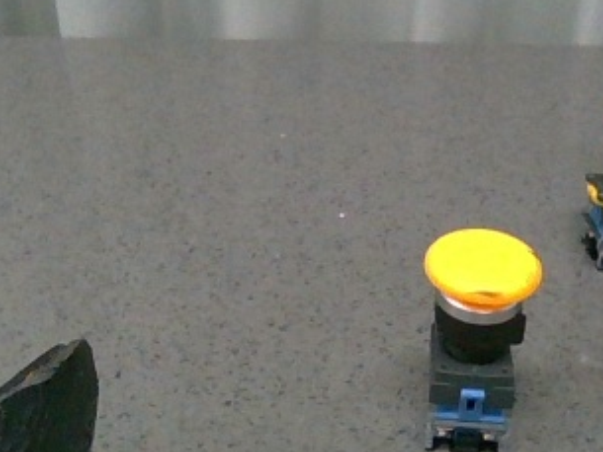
* **camera depth of pixel (428, 186):** 452 mm
* **camera depth of pixel (455, 16):** 659 mm
* **camera depth of pixel (503, 152):** 486 mm
